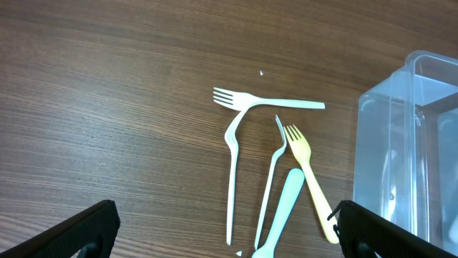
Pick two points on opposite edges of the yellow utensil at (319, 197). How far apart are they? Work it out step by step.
Physical size ≈ 15.9 cm
Edge pixels: (292, 126), (337, 242)
Apparent size = √((337 - 292)² + (242 - 126)²) = 124 px
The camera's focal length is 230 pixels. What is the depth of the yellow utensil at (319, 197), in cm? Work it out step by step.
Distance = focal length × physical size / apparent size = 230 × 15.9 / 124 = 29.5 cm
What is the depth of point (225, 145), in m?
0.306
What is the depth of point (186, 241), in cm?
27.0
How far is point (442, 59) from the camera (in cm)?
26.6
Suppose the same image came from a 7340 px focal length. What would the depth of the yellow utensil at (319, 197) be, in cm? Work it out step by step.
Distance = focal length × physical size / apparent size = 7340 × 15.9 / 124 = 941.2 cm
